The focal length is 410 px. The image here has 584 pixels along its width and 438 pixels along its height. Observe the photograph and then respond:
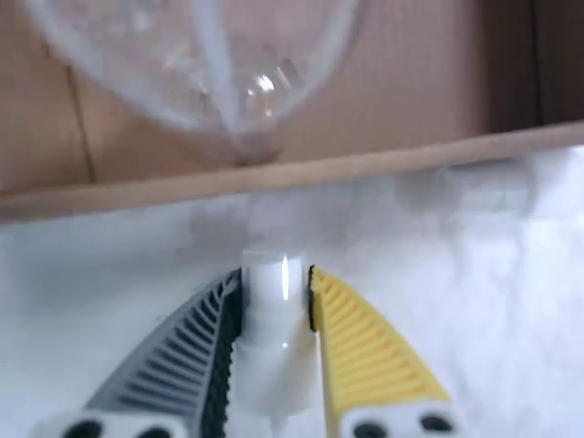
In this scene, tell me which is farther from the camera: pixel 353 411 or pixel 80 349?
pixel 80 349

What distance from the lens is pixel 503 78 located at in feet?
0.500

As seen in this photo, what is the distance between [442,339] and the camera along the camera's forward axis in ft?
0.510

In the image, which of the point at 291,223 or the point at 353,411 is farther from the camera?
the point at 291,223

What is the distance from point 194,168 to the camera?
0.139m

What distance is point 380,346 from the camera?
0.324 ft

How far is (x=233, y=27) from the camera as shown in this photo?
0.137m

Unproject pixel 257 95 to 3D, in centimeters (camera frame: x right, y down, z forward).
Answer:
(-1.2, -4.2, 14.0)

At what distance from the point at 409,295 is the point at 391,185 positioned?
4.1 cm

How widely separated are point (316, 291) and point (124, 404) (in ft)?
0.195

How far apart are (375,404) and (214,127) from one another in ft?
0.320

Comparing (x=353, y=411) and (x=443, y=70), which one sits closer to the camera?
(x=353, y=411)

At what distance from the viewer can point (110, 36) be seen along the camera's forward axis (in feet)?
0.429

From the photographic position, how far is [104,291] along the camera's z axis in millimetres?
136

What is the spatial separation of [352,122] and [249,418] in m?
0.107

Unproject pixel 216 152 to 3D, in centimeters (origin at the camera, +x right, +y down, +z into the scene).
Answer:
(-2.6, -2.3, 14.0)

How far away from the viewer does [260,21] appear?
5.45 inches

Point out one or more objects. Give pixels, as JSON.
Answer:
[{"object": "clear bottle", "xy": [228, 82]}]
